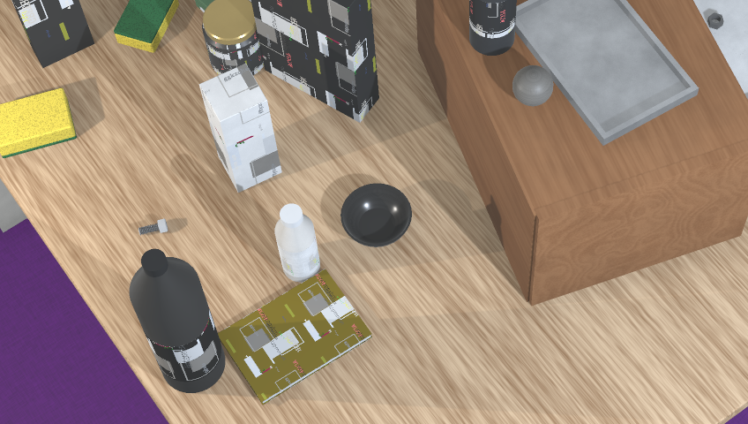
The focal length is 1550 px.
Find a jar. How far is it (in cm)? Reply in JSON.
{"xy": [232, 35], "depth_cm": 224.3}
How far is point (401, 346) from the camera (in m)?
2.112
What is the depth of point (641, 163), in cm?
194.3
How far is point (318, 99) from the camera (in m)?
2.305
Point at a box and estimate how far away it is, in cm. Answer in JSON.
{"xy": [241, 127], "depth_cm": 210.5}
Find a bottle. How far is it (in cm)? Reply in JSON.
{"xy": [177, 321], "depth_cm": 190.0}
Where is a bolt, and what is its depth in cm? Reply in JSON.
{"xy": [154, 227], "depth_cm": 220.4}
